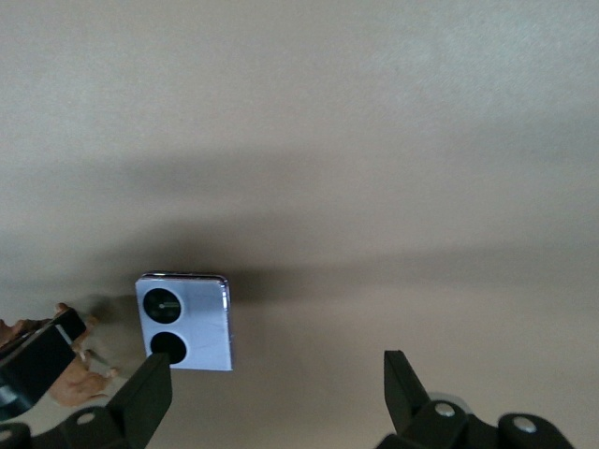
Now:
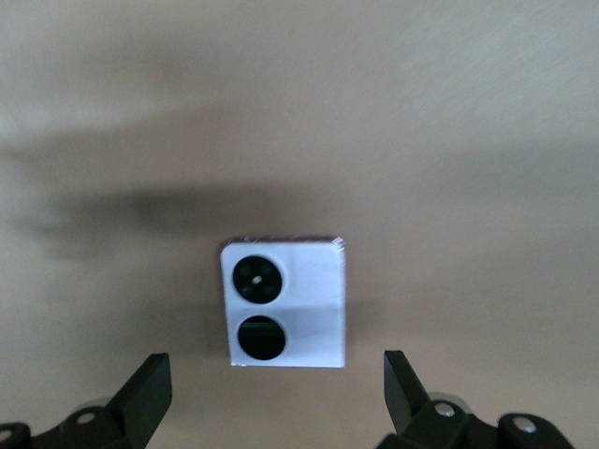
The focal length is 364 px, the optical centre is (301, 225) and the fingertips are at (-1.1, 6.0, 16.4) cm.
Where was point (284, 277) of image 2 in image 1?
[181, 305]
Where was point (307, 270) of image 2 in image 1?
[198, 300]
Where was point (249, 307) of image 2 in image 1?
[157, 325]
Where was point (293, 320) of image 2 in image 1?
[190, 335]
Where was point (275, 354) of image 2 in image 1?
[179, 360]
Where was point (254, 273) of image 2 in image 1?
[159, 301]
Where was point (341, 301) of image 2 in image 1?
[225, 323]
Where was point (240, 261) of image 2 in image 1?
[148, 292]
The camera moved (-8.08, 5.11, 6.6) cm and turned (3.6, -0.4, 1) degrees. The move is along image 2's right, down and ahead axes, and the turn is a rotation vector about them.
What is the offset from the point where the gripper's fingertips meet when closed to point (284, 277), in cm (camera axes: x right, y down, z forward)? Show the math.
Match in image 1: (181, 305)
Lens distortion: small
Corrected for the turn = (181, 305) rotated by (-3.6, 0.4, -1) degrees = (184, 331)
Parallax in x = 184 − 284 = -100 px
Pixels from centre = 184 − 301 = -117 px
Depth = (focal length × move right − pixels from centre × move ahead) / parallax = (364 × (-8.08) − (-117) × 6.6) / (-100) = (-2941.12 − (-772.2)) / (-100) = -2168.92 / (-100) = 21.7 cm
Right of the camera = (x − centre x) × depth / focal length = (284 − 301) × 21.7 / 364 = -1.0 cm
Down from the camera = (y − centre y) × depth / focal length = (277 − 225) × 21.7 / 364 = 3.1 cm
From the fingertips = (right, down, depth) − fingertips = (-1.0, 3.1, 21.7) − (-1.1, 6.0, 16.4) = (0.1, -2.9, 5.3) cm
Between the fingers? no
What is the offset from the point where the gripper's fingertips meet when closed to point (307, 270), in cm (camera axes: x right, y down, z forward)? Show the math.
Match in image 1: (198, 300)
Lens distortion: small
Corrected for the turn = (198, 300) rotated by (-3.6, 0.4, -1) degrees = (201, 326)
Parallax in x = 201 − 307 = -106 px
Pixels from centre = 201 − 301 = -100 px
Depth = (focal length × move right − pixels from centre × move ahead) / parallax = (364 × (-8.08) − (-100) × 6.6) / (-106) = (-2941.12 − (-660)) / (-106) = -2281.12 / (-106) = 21.5 cm
Right of the camera = (x − centre x) × depth / focal length = (307 − 301) × 21.5 / 364 = 0.4 cm
Down from the camera = (y − centre y) × depth / focal length = (270 − 225) × 21.5 / 364 = 2.7 cm
From the fingertips = (right, down, depth) − fingertips = (0.4, 2.7, 21.5) − (-1.1, 6.0, 16.4) = (1.5, -3.3, 5.1) cm
Between the fingers? no
